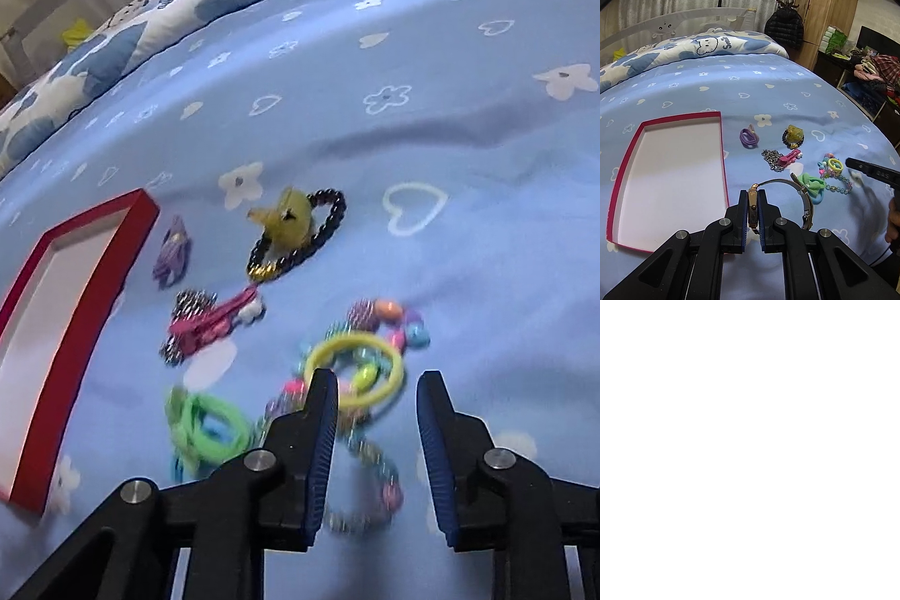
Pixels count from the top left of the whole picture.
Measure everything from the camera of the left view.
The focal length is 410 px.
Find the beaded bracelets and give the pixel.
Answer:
[362, 345]

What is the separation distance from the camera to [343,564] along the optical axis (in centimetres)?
12.7

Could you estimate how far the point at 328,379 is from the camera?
0.388 feet

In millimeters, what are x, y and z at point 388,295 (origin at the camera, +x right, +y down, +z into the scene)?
(41, -2, 188)

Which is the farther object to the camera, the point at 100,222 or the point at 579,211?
the point at 100,222

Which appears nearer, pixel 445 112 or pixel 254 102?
pixel 445 112

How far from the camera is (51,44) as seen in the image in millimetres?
1384

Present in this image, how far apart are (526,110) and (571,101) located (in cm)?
3.1

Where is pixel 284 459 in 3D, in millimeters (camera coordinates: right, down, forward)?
(-4, 35, 86)

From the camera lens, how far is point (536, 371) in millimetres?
129

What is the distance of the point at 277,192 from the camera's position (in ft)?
0.942

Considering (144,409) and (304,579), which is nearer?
(304,579)

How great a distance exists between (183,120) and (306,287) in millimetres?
373

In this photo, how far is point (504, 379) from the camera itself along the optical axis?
0.441 ft

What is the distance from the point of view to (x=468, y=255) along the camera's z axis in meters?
0.178

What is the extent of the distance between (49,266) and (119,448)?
0.327 m

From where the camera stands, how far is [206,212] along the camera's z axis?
32.2 centimetres

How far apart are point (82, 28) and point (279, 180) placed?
1764 mm
